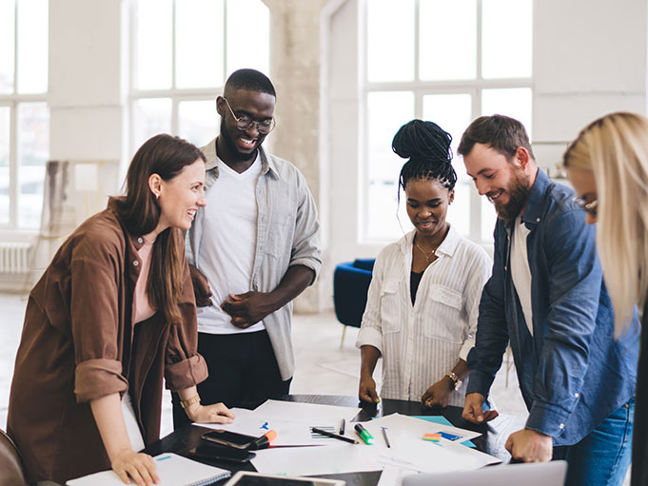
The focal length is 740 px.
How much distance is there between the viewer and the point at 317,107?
9.65 meters

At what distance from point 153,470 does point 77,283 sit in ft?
1.61

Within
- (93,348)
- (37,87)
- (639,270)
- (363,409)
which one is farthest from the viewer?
(37,87)

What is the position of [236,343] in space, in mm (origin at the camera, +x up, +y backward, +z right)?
(-353, -2560, -307)

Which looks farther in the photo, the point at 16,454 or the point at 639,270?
the point at 16,454

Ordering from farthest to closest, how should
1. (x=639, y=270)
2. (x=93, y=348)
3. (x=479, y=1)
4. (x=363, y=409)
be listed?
(x=479, y=1), (x=363, y=409), (x=93, y=348), (x=639, y=270)

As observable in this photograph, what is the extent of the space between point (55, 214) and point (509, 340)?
383 inches

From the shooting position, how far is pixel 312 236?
2857mm

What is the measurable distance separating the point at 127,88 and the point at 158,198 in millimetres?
9814

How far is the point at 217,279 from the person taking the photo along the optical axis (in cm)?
261

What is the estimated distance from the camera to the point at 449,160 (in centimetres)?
245

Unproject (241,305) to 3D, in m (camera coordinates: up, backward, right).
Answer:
(-0.22, -2.50, -0.28)

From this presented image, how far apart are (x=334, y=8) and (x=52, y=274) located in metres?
8.78

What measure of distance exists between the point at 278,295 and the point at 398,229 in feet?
25.7

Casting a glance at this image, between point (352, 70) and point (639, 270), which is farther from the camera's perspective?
point (352, 70)

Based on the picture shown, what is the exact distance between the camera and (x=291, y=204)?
276 cm

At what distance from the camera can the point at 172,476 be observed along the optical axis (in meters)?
1.63

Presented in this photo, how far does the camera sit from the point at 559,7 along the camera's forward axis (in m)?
9.38

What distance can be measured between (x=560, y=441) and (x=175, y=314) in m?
1.04

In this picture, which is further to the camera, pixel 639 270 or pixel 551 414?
pixel 551 414

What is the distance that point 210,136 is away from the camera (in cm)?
1112

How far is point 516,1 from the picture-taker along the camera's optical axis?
32.1 feet

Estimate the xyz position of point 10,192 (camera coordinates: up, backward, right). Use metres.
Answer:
(0.83, -11.78, -5.14)
